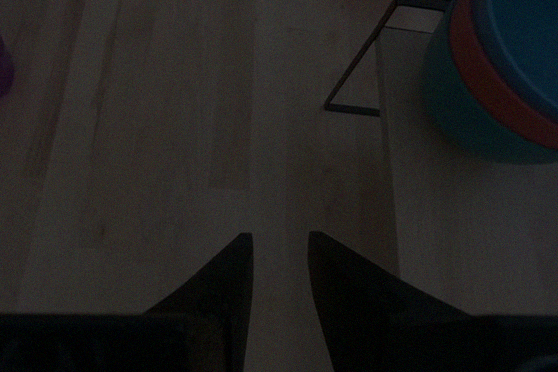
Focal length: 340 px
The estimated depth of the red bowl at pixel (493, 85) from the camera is 0.196 meters.
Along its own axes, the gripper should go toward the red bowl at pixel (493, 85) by 0.135 meters to the right and 0.045 meters up.
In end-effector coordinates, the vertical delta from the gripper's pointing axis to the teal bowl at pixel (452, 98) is 0.034 meters up.
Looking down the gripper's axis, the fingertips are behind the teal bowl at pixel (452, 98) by 0.140 meters.
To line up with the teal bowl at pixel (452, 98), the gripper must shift right.
